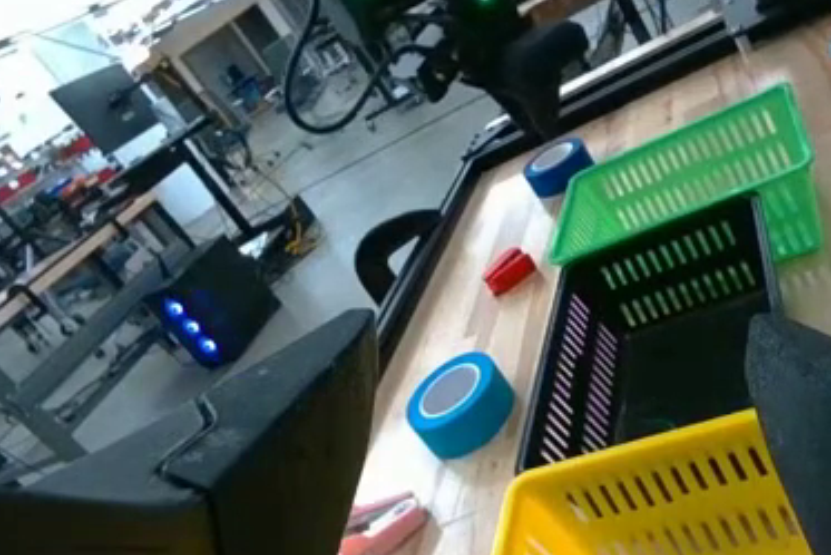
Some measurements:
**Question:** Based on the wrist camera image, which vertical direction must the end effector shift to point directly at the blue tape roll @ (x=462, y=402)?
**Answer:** Go down to aim at the blue tape roll @ (x=462, y=402).

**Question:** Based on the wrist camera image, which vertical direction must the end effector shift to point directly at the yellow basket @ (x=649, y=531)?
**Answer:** Go down to aim at the yellow basket @ (x=649, y=531).

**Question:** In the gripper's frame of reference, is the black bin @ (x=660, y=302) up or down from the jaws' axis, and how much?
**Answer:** In the gripper frame, the vertical correction needed to align with the black bin @ (x=660, y=302) is 0.117 m down.

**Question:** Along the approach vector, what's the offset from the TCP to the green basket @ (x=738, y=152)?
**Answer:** About 0.354 m, forward only.

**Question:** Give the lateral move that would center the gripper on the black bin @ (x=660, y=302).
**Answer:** That's 0.075 m to the right.

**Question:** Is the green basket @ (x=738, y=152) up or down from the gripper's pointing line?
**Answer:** In the gripper's frame, the vertical direction toward the green basket @ (x=738, y=152) is down.

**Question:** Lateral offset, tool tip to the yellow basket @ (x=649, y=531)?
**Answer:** 0.044 m to the right.

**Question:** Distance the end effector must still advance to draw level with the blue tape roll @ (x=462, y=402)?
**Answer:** 0.255 m in the pointing direction.

